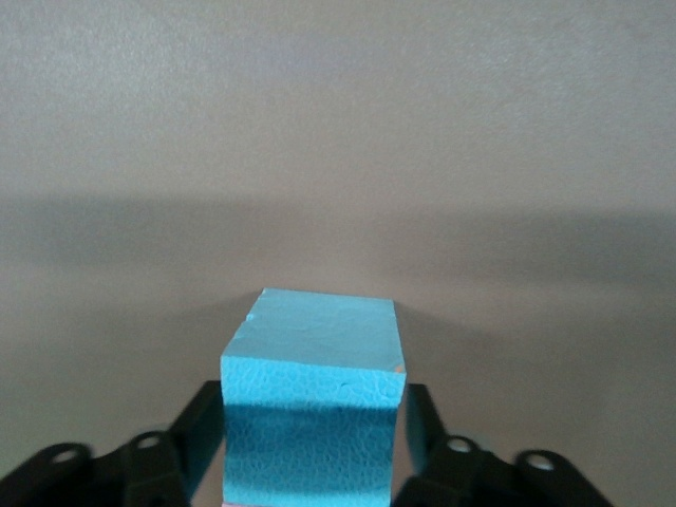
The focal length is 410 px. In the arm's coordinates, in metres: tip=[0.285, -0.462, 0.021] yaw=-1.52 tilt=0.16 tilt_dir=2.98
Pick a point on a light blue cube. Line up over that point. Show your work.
Light blue cube: pixel (313, 401)
Going straight down, the gripper lands at: (315, 412)
Gap right in the picture ≈ 0.003 m
Gap up in the picture ≈ 0.029 m
Picture right, in the arm's axes = (cos(yaw), sin(yaw)) = (cos(-1.52), sin(-1.52)) = (0.051, -0.999)
Picture up, in the arm's axes = (-sin(yaw), cos(yaw)) = (0.999, 0.051)
Move = gap right × picture right + gap up × picture up = 0.003 × (0.051, -0.999) + 0.029 × (0.999, 0.051) = (0.029, -0.002) m
Target = tip + move = (0.285, -0.462) + (0.029, -0.002) = (0.314, -0.464) m
Distance to move = √(0.029² + (-0.002)²) = 0.029 m
Lined up before the move (within 0.02 m)? 0.029 ≥ 0.02, so no
